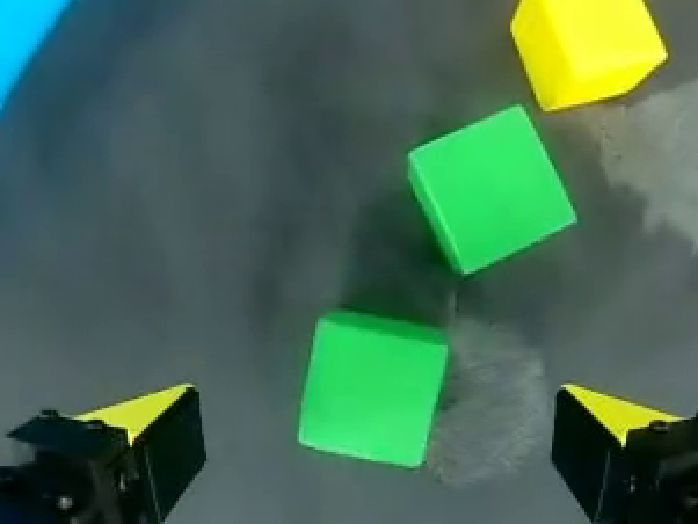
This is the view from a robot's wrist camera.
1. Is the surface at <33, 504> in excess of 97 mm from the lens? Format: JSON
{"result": false}
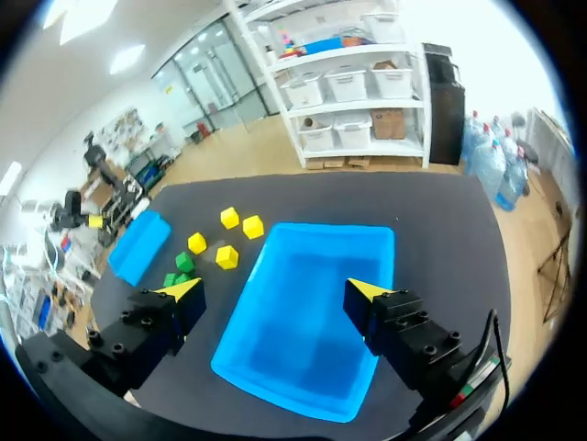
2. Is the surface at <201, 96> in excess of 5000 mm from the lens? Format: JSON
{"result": false}
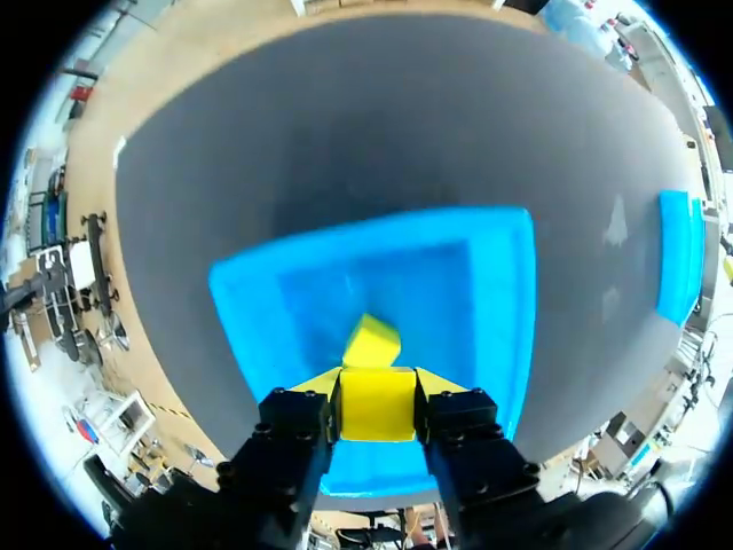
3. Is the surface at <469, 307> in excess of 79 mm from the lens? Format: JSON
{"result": true}
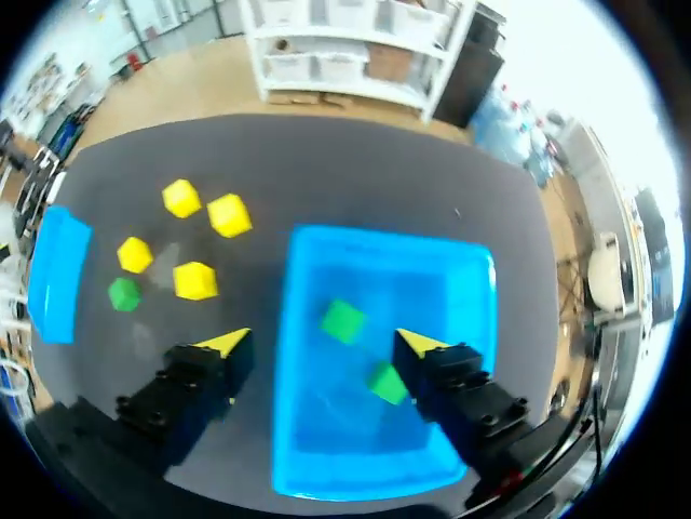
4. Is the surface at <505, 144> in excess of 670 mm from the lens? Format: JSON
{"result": true}
